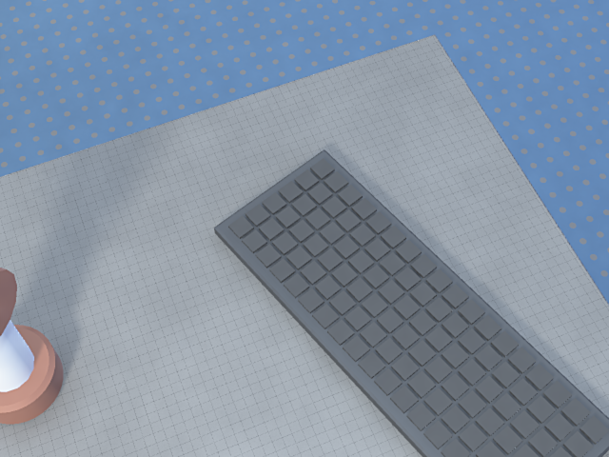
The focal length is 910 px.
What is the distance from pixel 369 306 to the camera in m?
0.77

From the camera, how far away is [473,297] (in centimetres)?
77.1

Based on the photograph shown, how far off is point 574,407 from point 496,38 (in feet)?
4.41

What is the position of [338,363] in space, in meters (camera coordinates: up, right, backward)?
(-0.110, 0.028, -0.749)

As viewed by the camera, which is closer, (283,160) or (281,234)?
(281,234)

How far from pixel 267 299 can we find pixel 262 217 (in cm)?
7.4

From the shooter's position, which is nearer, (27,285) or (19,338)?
(19,338)

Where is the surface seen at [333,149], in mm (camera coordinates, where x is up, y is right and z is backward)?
(75, 28, -867)

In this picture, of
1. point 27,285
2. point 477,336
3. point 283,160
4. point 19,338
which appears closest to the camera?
point 19,338

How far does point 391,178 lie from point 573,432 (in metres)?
0.28

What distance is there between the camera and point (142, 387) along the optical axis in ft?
2.46

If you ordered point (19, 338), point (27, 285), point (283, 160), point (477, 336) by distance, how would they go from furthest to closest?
point (283, 160) → point (27, 285) → point (477, 336) → point (19, 338)

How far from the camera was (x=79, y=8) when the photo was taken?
1.99 meters

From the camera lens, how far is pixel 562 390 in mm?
725

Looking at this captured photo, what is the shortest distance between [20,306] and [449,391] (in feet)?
1.22

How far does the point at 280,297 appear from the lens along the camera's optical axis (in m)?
0.78

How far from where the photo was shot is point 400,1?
1.99 metres

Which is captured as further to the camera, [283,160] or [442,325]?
[283,160]

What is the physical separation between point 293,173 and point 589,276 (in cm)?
27.7

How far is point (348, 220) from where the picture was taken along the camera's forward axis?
808 mm

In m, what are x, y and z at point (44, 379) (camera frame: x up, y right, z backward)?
(-0.118, -0.204, -0.716)

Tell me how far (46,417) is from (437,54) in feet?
1.68

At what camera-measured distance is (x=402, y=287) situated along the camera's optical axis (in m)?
0.78
